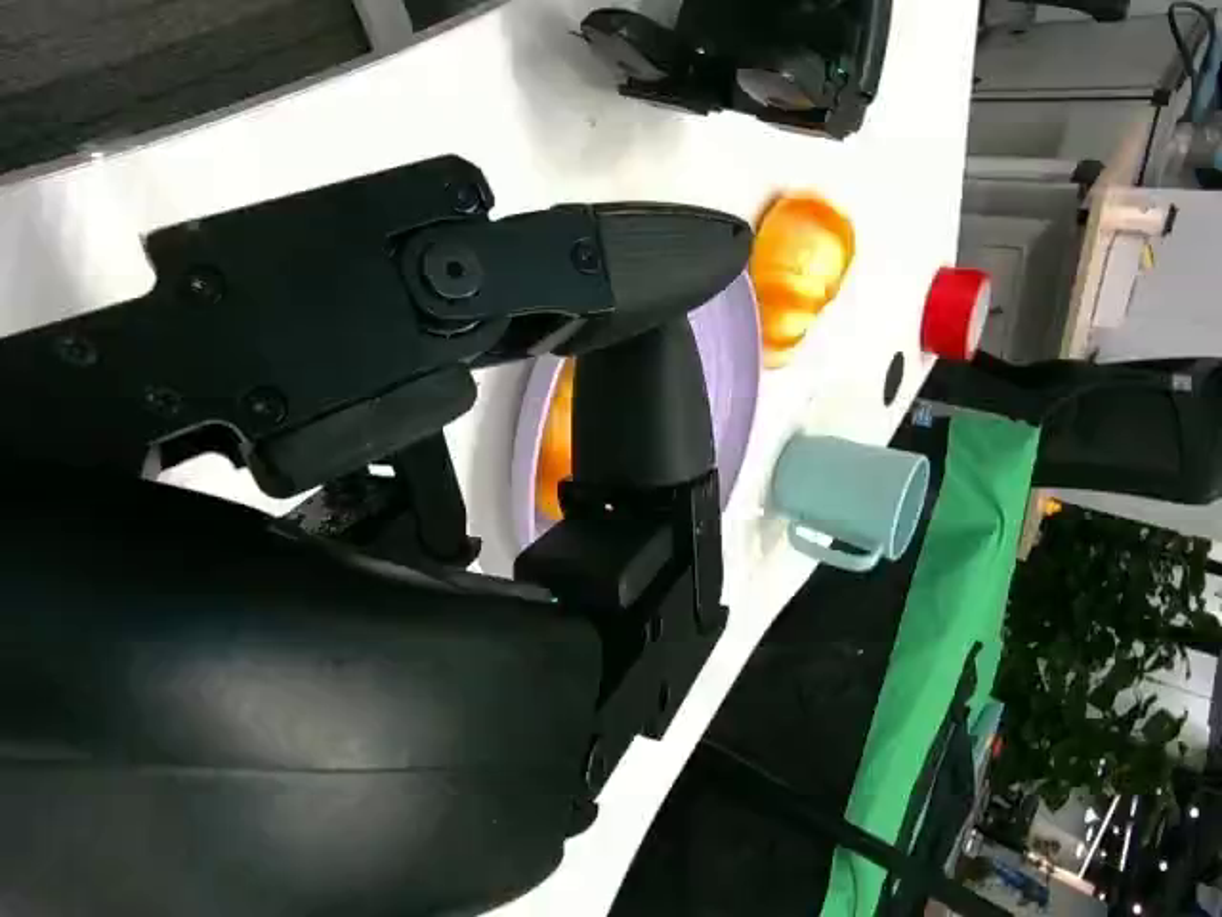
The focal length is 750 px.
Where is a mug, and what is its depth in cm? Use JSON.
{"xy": [850, 491], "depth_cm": 53.0}
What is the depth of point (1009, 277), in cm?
224.6
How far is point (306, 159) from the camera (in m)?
0.208
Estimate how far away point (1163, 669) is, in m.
4.006
